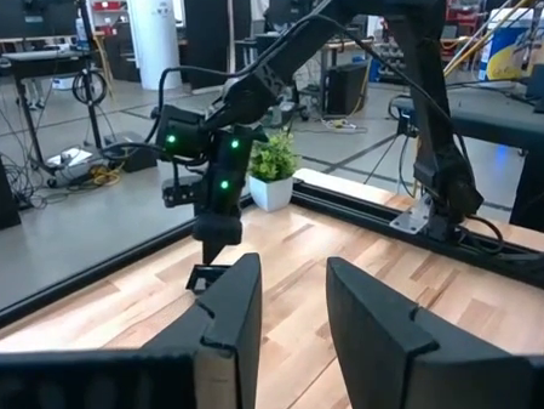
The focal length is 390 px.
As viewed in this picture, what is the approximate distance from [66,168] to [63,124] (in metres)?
1.167

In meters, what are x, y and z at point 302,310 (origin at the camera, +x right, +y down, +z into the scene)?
(0.041, 0.143, 0.535)

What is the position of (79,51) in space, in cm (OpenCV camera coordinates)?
(-156.4, -124.0, 312.0)

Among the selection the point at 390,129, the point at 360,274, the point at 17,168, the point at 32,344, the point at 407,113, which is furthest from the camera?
the point at 390,129

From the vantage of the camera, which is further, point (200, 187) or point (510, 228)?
point (510, 228)

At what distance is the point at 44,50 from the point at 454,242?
3554mm

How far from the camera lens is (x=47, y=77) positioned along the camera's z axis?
3.108m

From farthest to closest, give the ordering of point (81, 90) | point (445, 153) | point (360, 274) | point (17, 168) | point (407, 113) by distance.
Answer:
point (81, 90) > point (17, 168) > point (407, 113) > point (445, 153) > point (360, 274)

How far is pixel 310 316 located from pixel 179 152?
0.278 metres

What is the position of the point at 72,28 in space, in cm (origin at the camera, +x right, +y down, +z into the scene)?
(-157.7, -138.7, 302.7)

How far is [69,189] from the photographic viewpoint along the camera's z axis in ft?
10.101

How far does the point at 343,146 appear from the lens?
12.145 feet

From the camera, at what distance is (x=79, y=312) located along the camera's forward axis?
0.533 m

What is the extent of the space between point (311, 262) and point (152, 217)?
222.6cm

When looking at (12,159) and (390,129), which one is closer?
(12,159)

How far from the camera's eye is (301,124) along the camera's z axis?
441.7cm

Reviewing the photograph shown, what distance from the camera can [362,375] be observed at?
0.258ft

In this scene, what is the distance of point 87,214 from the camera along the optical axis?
8.907 feet

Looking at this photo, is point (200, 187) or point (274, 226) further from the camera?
point (274, 226)

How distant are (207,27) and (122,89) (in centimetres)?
151.1

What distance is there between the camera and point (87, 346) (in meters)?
0.478

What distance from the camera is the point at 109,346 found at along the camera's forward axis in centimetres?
47.8

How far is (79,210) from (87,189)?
355 mm
